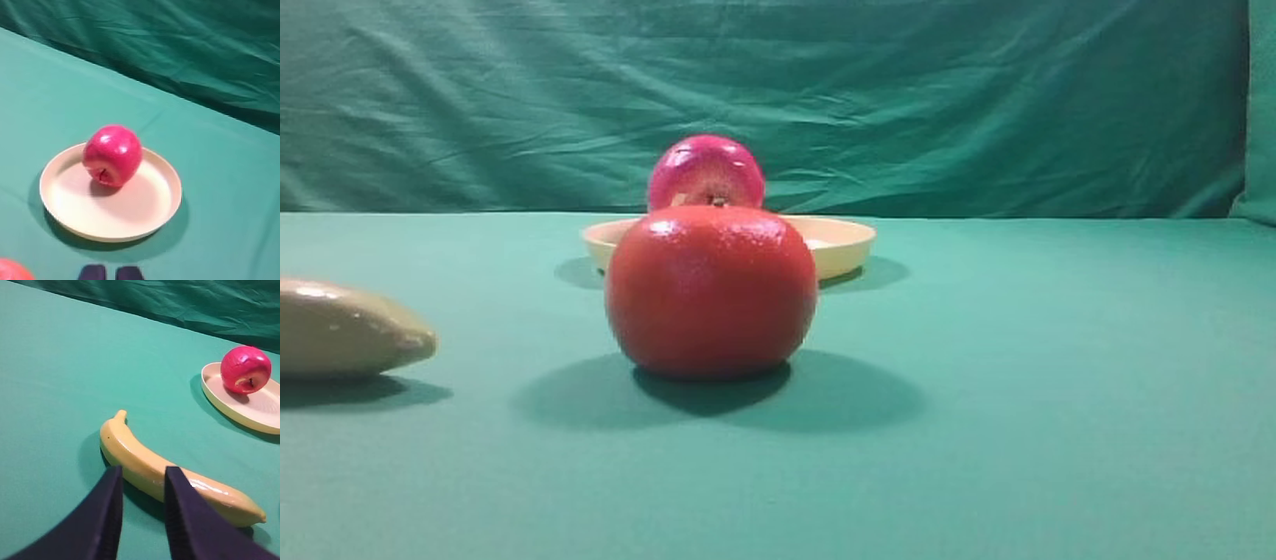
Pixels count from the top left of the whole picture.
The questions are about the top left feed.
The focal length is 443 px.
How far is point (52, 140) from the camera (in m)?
0.640
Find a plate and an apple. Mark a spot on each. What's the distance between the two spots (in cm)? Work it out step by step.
Plate: at (135, 212), depth: about 53.5 cm
Apple: at (112, 155), depth: about 51.2 cm
Gap in the image plane: about 7.4 cm
Depth gap = 53.5 - 51.2 = 2.3 cm
Total distance = sqrt(gap in the image plane^2 + depth gap^2) = sqrt(7.4^2 + 2.3^2) = 7.7 cm
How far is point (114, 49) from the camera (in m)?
0.768
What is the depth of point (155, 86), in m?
0.768
